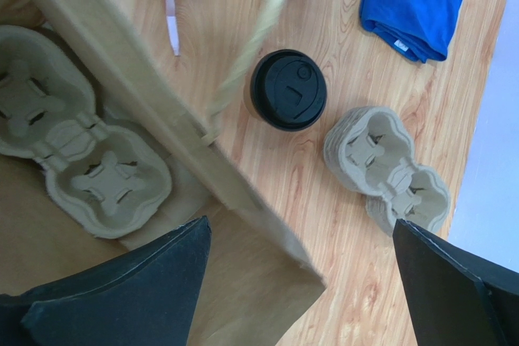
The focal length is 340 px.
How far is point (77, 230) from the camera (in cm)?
32.1
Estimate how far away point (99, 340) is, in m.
0.072
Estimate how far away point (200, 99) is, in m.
0.428
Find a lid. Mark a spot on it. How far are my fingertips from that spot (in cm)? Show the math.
Where the fingertips would meet: at (301, 228), depth ≈ 14.9 cm
Lid: at (287, 80), depth ≈ 36.3 cm
Forward = object depth − fingertip depth = 36.3 − 14.9 = 21.4 cm
Right of the fingertips ≈ -1.6 cm
Down from the fingertips ≈ -13.3 cm
Total distance = √(forward² + right² + down²) = √(21.4² + (-1.6)² + (-13.3)²) = 25.2 cm
